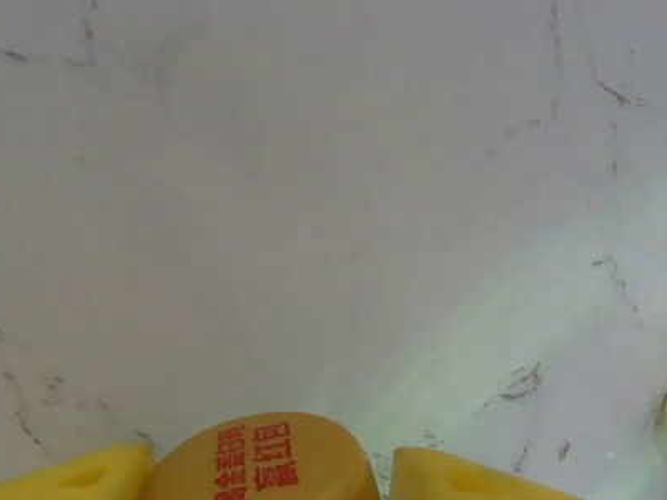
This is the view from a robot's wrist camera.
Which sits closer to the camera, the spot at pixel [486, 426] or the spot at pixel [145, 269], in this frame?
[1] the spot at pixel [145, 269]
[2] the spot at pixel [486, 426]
1
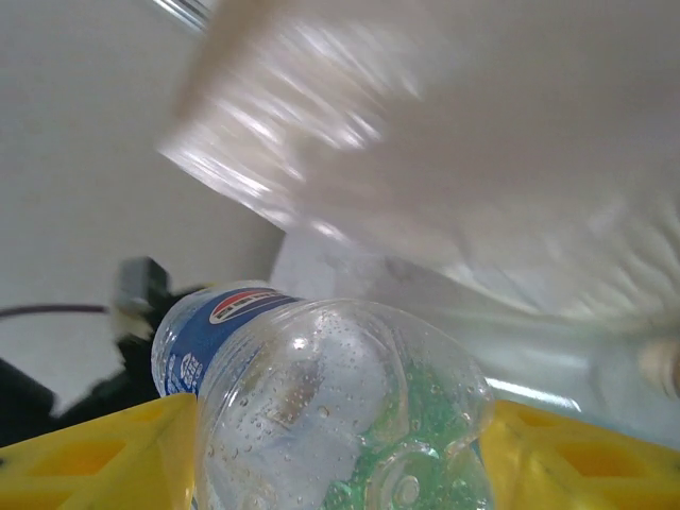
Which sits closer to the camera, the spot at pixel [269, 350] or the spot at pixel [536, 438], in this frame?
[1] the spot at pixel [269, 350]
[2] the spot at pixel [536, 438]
2
